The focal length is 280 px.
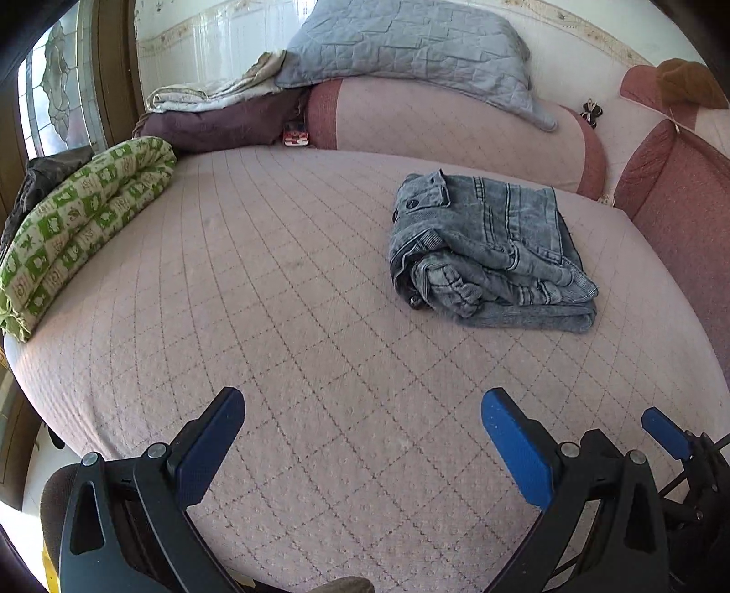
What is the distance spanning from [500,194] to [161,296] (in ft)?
1.301

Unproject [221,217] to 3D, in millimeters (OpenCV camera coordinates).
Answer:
(-201, -128, 351)

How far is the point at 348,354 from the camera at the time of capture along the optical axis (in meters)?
0.210

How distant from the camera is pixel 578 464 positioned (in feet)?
0.171

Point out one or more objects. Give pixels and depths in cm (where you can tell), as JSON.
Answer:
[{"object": "grey-blue denim pants", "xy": [488, 251], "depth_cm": 20.5}, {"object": "grey quilted pillow", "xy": [410, 50]}, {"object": "pink bolster", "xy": [438, 132], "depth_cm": 52.6}, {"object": "pink quilted bed cover", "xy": [283, 319], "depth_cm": 23.1}, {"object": "green patterned rolled blanket", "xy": [77, 228]}]

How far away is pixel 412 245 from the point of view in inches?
8.36

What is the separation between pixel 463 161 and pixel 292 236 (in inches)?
18.33

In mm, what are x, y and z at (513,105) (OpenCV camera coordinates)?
(330, -440, 427)

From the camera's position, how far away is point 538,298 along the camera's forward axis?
0.215 metres

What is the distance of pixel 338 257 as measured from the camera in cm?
29.2

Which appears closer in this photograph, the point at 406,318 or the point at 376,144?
the point at 406,318

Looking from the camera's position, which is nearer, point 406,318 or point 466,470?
point 466,470

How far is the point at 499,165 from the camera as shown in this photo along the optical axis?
53.4cm

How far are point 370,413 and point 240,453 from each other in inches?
3.61

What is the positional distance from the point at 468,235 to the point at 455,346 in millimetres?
93

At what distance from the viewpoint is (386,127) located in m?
0.543

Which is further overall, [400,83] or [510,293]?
[400,83]

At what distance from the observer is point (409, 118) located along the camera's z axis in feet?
1.711
